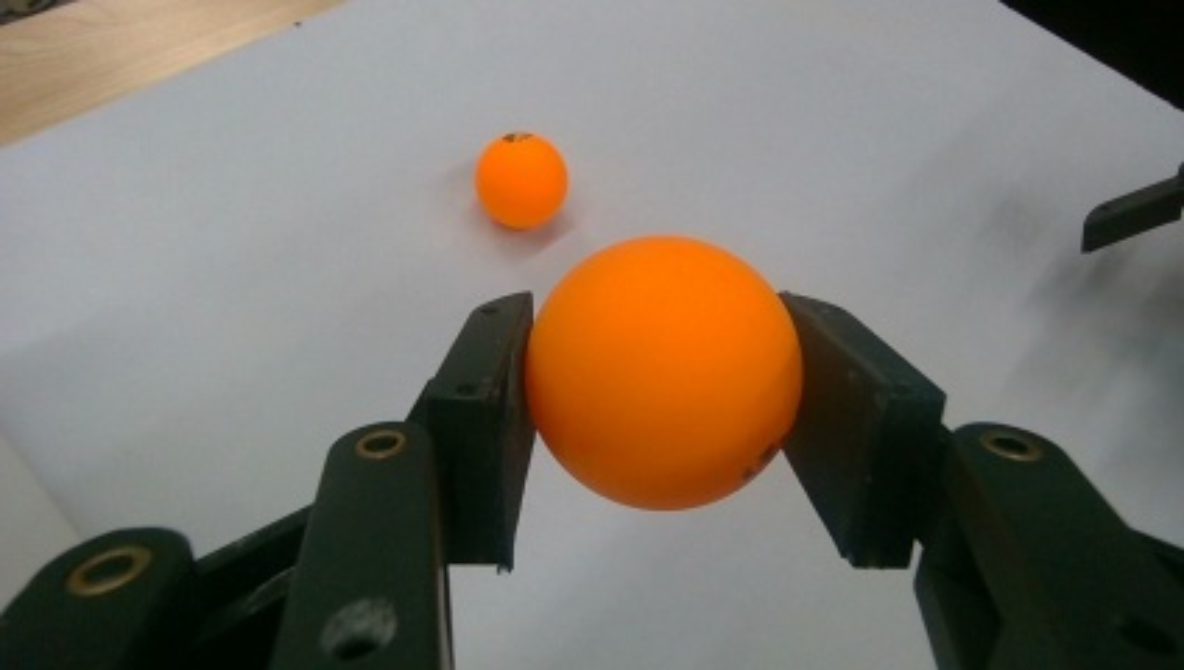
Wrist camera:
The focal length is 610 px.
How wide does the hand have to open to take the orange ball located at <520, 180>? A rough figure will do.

Just about 37 mm.

